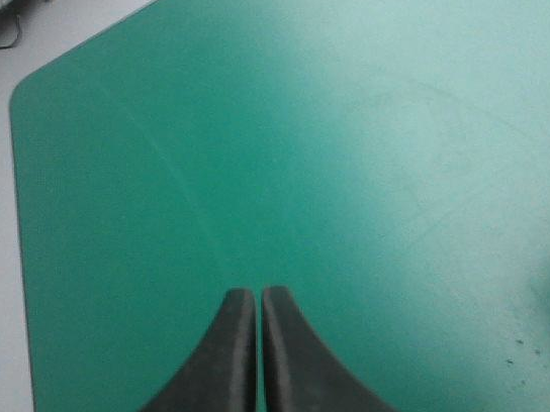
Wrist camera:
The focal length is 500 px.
Given the surface at (535, 294) and the surface at (232, 370), return the one closer to the camera. the surface at (232, 370)
What's the depth of the surface at (147, 194) in this frame, in mm? A rough figure will do. 444 mm
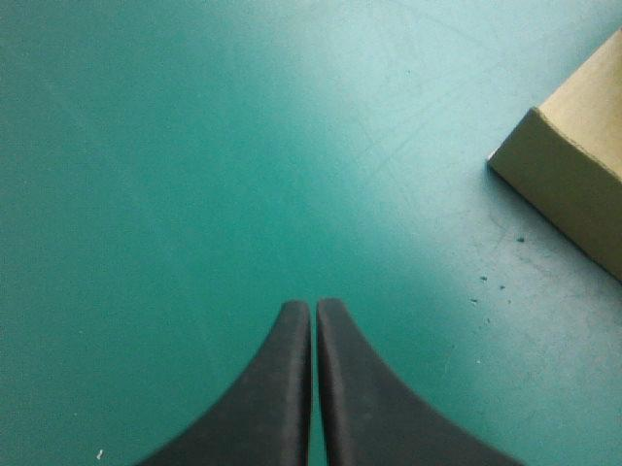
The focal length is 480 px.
Given the surface at (141, 165) and the surface at (572, 445), return the one closer to the camera. the surface at (572, 445)
What's the depth of the surface at (66, 142) in this frame, in mm? A rough figure will do. 346 mm
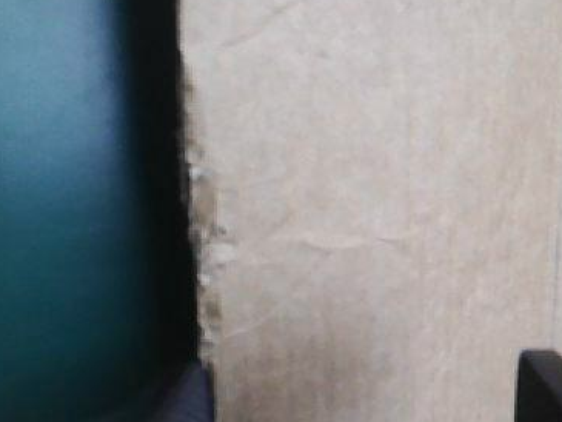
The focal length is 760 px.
What's the depth of the surface at (364, 313) in this frame, in mm? A rough figure will do. 144 mm
